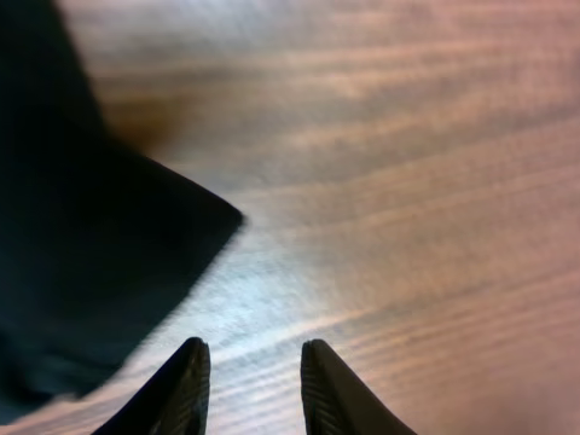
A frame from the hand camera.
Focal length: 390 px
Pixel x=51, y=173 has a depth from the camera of 14.8 cm.
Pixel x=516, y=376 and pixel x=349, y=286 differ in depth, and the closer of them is pixel x=349, y=286.
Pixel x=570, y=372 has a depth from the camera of 26.0 cm.
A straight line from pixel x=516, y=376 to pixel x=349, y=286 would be 13.4 cm long.
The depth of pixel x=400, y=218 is 19.2 cm.
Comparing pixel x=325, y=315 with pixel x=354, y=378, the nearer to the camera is pixel x=354, y=378.
